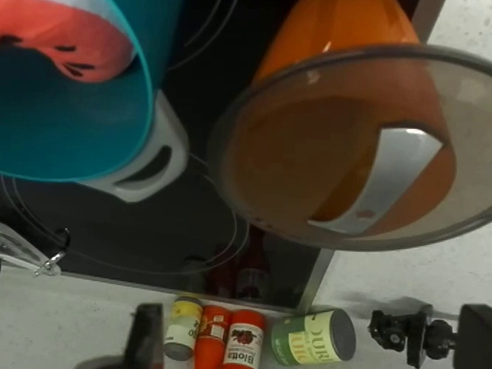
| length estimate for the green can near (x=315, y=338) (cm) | 7.2 |
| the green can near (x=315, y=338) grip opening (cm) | 4.1 |
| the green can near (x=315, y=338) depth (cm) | 43.8 |
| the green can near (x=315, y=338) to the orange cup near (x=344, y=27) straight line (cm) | 30.4 |
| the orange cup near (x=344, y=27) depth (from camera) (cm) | 17.2 |
